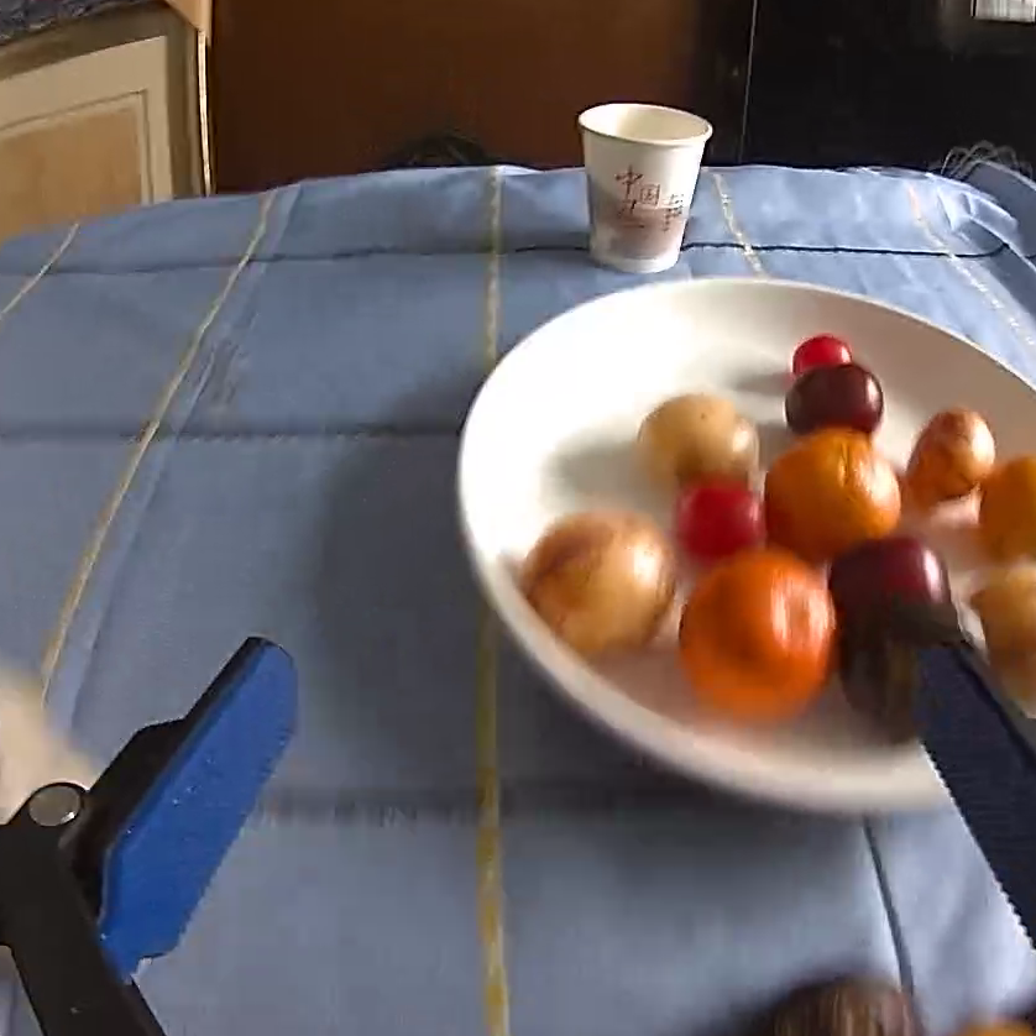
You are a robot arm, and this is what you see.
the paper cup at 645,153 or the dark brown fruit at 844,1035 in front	the dark brown fruit
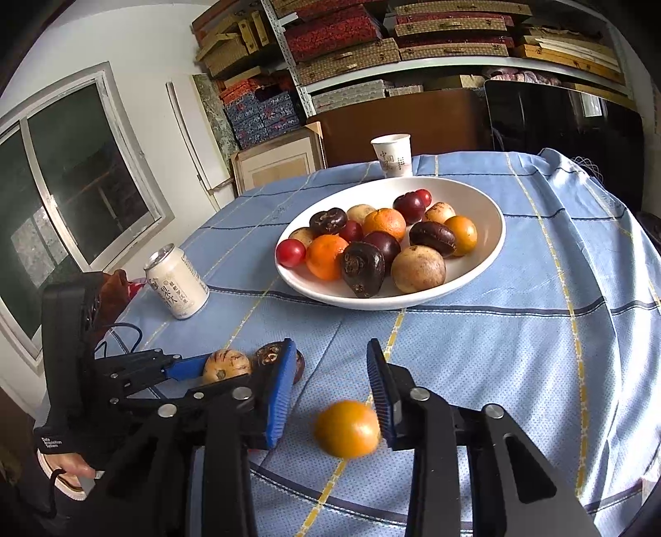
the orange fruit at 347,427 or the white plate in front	the orange fruit
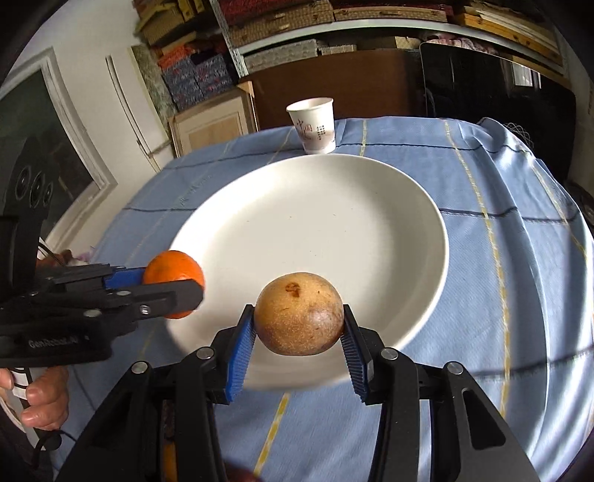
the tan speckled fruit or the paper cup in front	the tan speckled fruit
